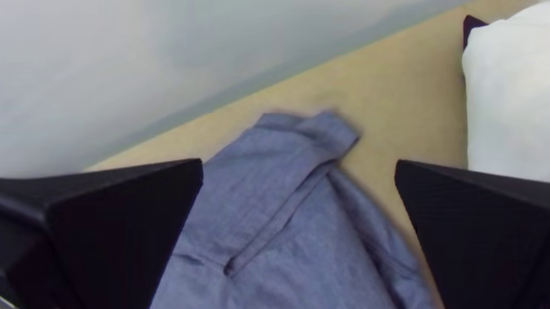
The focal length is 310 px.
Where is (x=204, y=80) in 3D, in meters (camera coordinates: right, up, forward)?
(-0.082, 0.082, 0.343)

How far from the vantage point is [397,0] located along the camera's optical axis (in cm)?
33.7

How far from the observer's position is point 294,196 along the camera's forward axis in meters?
0.26

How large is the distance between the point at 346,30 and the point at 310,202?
0.731ft

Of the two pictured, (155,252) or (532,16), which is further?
(532,16)

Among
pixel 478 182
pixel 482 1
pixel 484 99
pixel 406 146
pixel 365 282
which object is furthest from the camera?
pixel 482 1

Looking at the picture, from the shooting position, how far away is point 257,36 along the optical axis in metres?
0.32

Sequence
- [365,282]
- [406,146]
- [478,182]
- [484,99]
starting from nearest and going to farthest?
[478,182], [484,99], [365,282], [406,146]

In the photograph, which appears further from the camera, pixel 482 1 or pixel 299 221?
pixel 482 1

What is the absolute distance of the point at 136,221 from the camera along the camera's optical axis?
0.07 m

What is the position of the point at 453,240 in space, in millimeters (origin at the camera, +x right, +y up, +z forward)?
(46, -25, 71)

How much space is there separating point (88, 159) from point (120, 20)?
21.8cm

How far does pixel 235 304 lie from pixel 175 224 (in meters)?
0.17

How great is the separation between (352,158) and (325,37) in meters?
0.17

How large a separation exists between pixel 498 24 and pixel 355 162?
0.546ft

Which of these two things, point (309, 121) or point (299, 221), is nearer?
point (299, 221)

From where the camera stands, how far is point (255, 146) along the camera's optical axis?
0.29 metres

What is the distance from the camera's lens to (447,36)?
277 mm

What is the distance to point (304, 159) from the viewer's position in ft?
0.88

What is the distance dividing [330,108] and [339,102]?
0.035ft

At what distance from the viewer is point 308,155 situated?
0.27 metres

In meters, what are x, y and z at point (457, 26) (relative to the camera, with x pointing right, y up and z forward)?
(0.200, 0.132, 0.278)

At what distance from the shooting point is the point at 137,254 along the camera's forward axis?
0.07 metres
